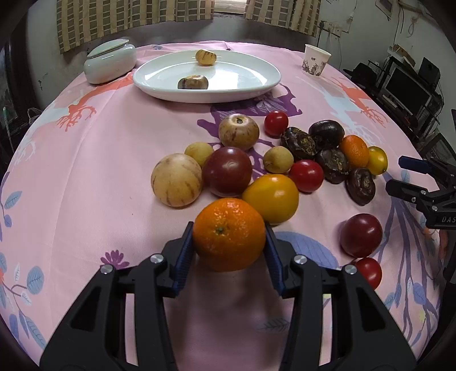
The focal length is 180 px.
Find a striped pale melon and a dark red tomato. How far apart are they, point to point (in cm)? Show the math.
Striped pale melon: pixel (177, 179), depth ~ 11.8 cm
Dark red tomato: pixel (228, 175), depth ~ 12.4 cm
Gap in the image plane ~ 3.5 cm
Depth gap = 12.4 - 11.8 = 0.6 cm
Total distance = sqrt(gap in the image plane**2 + depth gap**2) = sqrt(3.5**2 + 0.6**2) = 3.6 cm
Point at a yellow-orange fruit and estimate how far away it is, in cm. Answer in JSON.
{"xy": [271, 198], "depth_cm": 11.6}
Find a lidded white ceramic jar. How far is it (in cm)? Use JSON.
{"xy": [109, 61], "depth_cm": 24.4}
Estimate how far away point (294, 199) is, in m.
0.12
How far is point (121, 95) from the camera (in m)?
0.23
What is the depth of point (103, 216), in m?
0.12
